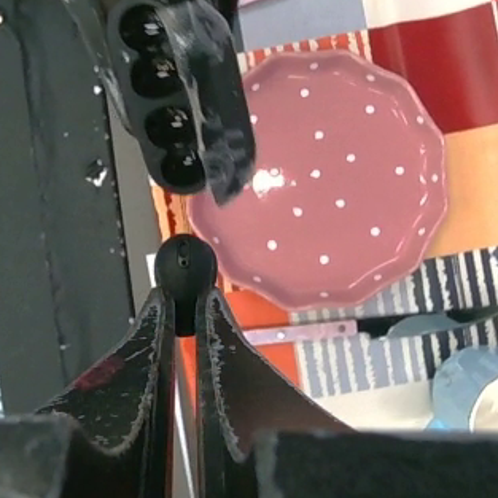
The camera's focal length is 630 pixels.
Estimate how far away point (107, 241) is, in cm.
49.6
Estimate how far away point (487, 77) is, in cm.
47.5
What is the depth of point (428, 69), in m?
0.483
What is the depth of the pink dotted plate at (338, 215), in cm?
47.2
